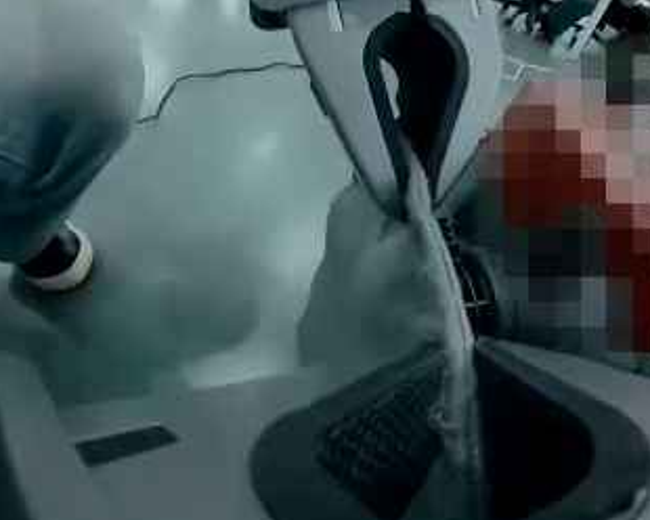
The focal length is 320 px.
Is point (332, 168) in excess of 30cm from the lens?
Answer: yep
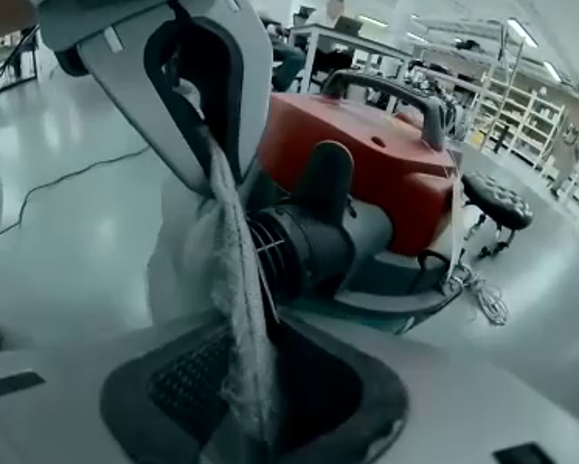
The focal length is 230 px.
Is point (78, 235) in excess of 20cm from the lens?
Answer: yep
